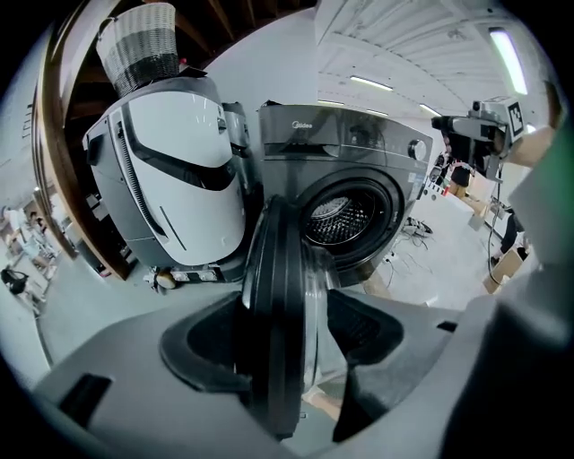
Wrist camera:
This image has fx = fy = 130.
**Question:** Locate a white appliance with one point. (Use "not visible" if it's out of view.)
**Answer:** (170, 170)

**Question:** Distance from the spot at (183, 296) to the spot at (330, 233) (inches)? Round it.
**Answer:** 40 in.

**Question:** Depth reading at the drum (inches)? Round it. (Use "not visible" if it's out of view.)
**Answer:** 29 in.

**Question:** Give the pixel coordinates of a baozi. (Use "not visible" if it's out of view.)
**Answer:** not visible

